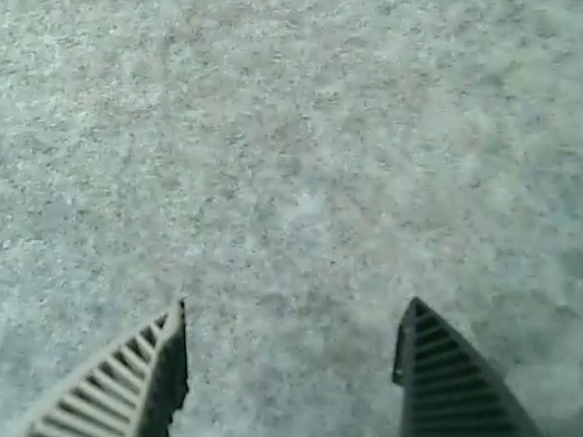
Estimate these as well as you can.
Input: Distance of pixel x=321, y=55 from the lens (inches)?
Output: about 8.5 inches
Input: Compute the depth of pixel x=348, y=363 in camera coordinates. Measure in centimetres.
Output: about 16.4 centimetres
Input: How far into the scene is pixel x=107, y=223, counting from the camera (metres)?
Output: about 0.195 metres
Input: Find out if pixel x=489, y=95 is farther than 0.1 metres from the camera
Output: yes
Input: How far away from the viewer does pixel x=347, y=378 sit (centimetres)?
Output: about 16.2 centimetres
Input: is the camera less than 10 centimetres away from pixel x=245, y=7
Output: no
